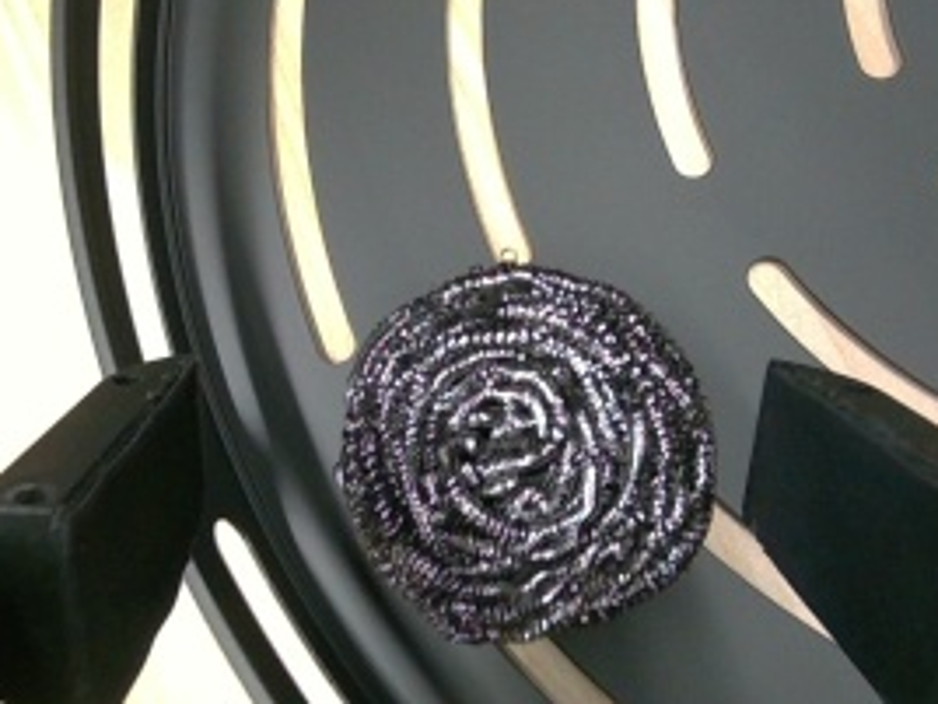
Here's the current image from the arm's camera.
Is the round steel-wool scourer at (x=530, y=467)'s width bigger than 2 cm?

yes

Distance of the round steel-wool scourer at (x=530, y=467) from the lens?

107 mm

